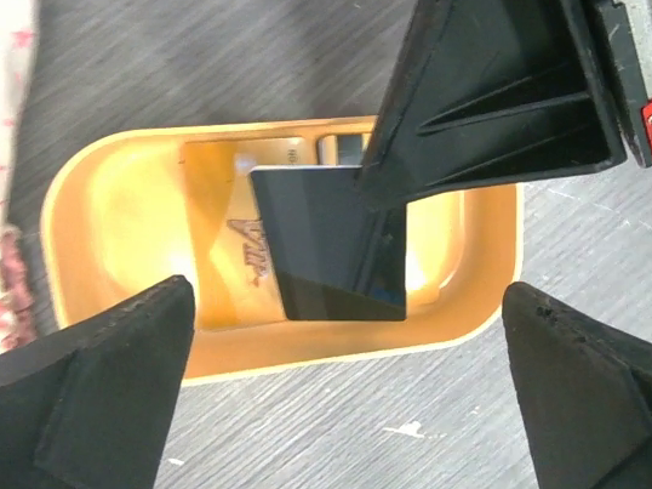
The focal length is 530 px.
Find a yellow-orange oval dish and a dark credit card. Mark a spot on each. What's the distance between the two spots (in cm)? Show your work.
Yellow-orange oval dish: at (83, 209), depth ~ 21.3 cm
Dark credit card: at (326, 245), depth ~ 19.8 cm
Gap in the image plane ~ 10.2 cm
Depth gap = 21.3 - 19.8 = 1.5 cm
Distance = sqrt(gap in the image plane**2 + depth gap**2) = sqrt(10.2**2 + 1.5**2) = 10.3 cm
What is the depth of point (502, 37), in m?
0.130
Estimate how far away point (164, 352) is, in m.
0.125
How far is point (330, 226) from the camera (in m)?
0.193
